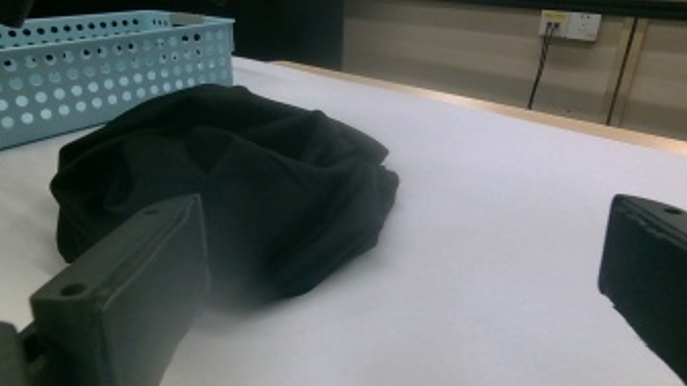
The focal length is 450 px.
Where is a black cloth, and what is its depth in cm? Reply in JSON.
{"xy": [287, 174], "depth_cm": 23.1}
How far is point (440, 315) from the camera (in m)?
0.21
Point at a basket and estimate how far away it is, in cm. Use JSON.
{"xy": [39, 80], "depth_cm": 38.6}
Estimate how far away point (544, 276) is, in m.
0.24
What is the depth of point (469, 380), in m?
0.18
